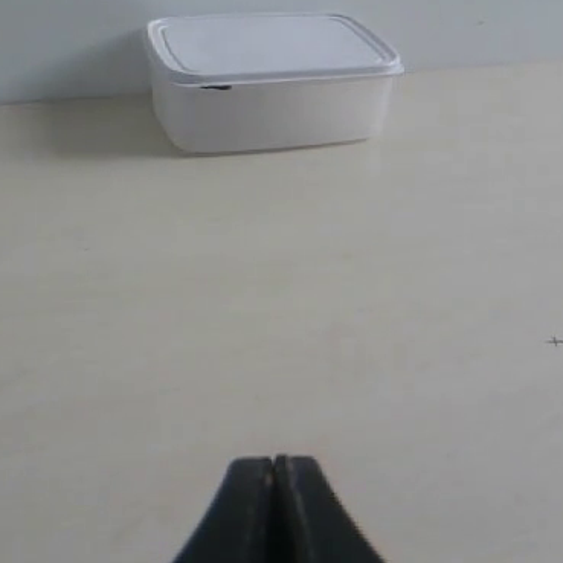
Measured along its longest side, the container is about 0.18 meters.
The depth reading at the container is 0.53 meters.
